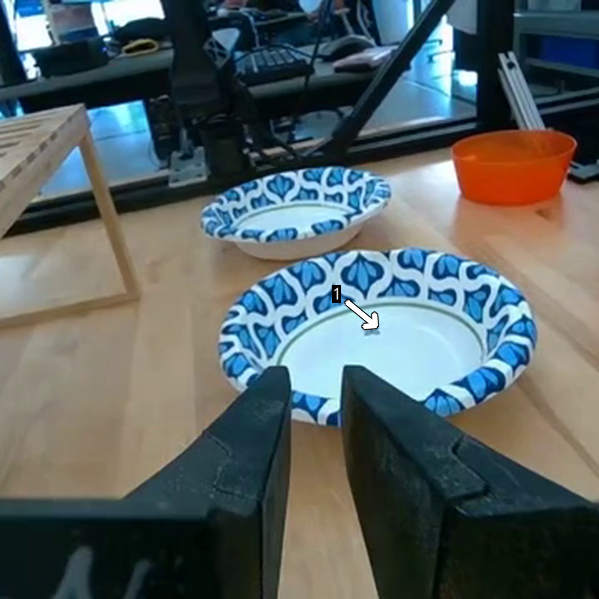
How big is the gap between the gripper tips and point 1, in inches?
11
